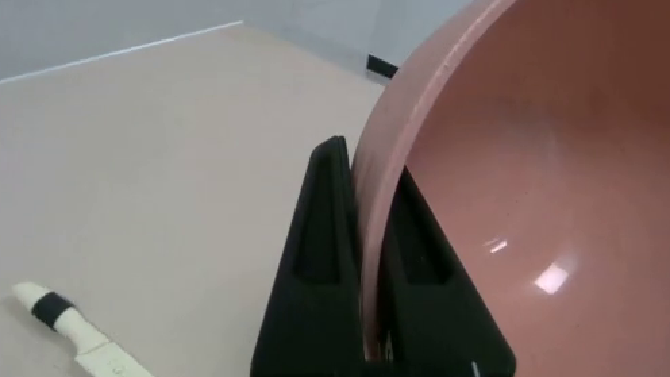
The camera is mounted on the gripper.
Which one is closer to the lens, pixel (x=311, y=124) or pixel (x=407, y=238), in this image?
Pixel (x=407, y=238)
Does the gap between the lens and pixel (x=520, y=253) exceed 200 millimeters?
No
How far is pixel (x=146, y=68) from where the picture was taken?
760 millimeters
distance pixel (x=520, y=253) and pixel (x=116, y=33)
792 millimeters
